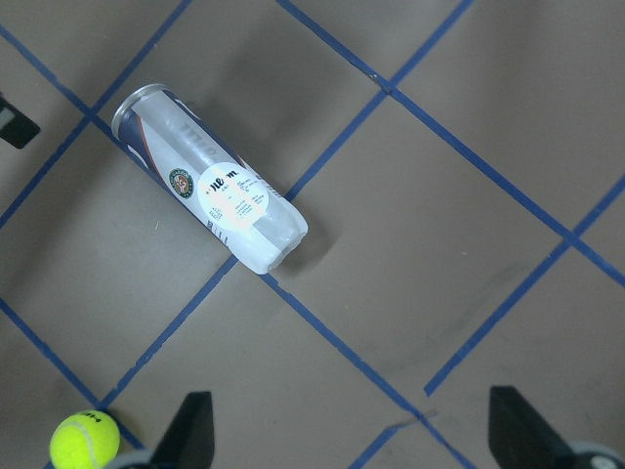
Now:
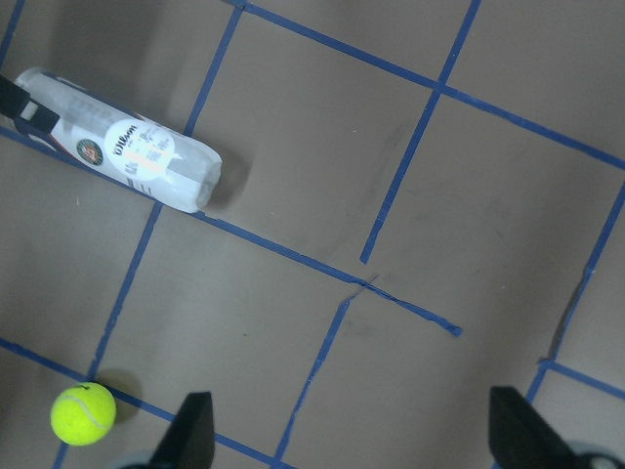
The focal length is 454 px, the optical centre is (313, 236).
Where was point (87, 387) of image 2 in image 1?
[98, 419]
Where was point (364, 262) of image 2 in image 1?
[427, 393]
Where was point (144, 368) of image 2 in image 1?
[160, 417]
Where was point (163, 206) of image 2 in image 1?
[237, 261]
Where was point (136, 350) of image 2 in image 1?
[159, 395]
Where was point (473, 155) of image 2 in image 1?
[584, 323]
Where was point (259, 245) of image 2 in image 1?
[321, 335]
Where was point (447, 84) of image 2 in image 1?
[581, 238]
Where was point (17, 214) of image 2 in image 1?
[94, 217]
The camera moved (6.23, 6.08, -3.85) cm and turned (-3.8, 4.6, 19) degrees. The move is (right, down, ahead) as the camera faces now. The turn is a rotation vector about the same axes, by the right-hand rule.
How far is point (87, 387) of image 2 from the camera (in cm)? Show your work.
Same point in image 1: (98, 419)
Lens distortion: small
With the camera's turn undone = (98, 419) rotated by (3.8, -4.6, -19) degrees = (128, 457)
Shift in y = 457 - 387 = 70 px
Pixels from centre = 457 - 236 = 221 px
Depth = (focal length * move down - pixels from centre * move ahead) / shift = (454 * 6.08 - 221 * (-3.85)) / 70 = (2760.32 - (-850.85)) / 70 = 3611.17 / 70 = 51.6 cm
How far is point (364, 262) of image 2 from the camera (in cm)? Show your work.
Same point in image 1: (427, 393)
Lens distortion: small
With the camera's turn undone = (427, 393) rotated by (3.8, -4.6, -19) degrees = (426, 320)
Shift in x = 426 - 364 = 62 px
Pixels from centre = 426 - 313 = 113 px
Depth = (focal length * move right - pixels from centre * move ahead) / shift = (454 * 6.23 - 113 * (-3.85)) / 62 = (2828.42 - (-435.05)) / 62 = 3263.47 / 62 = 52.6 cm
